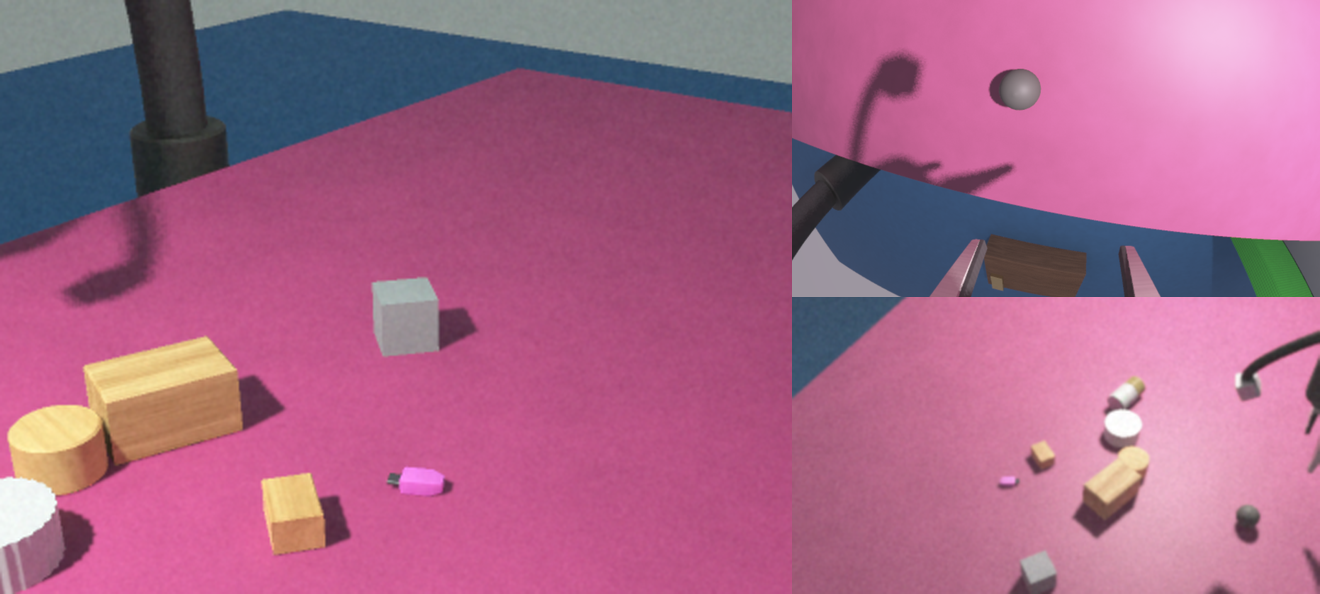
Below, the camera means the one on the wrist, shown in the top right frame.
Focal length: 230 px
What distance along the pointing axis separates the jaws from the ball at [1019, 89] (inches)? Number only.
3.5

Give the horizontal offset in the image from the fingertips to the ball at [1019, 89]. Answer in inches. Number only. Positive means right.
-1.1

